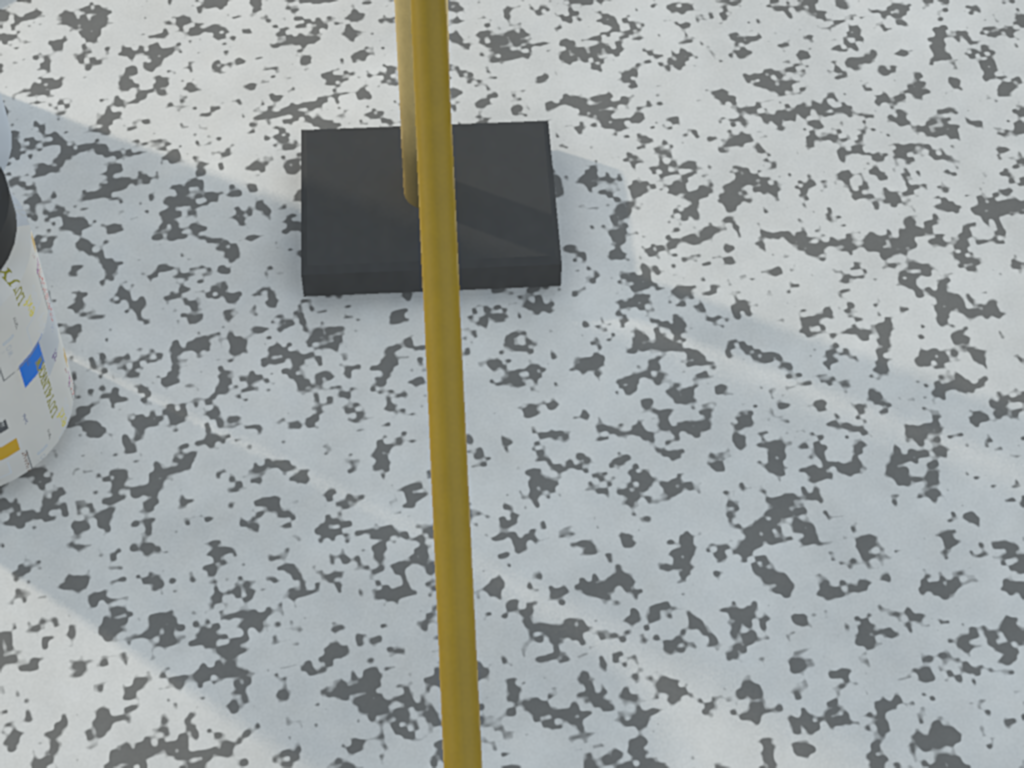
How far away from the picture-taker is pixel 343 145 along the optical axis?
0.68 m

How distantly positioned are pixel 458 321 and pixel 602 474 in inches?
10.64

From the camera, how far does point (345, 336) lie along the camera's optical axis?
65.1 cm

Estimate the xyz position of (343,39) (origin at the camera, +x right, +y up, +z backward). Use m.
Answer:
(-0.059, 0.121, -0.728)

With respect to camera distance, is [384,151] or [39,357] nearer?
[39,357]

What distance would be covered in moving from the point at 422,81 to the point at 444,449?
0.214 ft

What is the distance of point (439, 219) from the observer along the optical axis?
358 mm

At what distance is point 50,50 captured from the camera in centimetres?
72.3

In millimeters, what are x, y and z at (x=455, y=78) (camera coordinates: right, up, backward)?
(-20, 106, -717)

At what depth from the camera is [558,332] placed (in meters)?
0.65

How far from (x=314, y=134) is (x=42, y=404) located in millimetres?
138

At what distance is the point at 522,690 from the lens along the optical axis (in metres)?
0.58

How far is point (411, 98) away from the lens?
0.62m

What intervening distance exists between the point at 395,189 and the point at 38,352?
0.14 m

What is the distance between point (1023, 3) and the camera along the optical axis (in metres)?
0.74

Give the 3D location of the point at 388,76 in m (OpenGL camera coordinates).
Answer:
(-0.043, 0.106, -0.717)

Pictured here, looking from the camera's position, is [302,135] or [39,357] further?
[302,135]

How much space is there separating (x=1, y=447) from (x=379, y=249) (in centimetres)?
13.3

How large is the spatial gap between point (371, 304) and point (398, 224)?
27 mm

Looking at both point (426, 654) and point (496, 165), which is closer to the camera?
point (426, 654)

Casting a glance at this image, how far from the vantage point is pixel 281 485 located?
0.62 metres
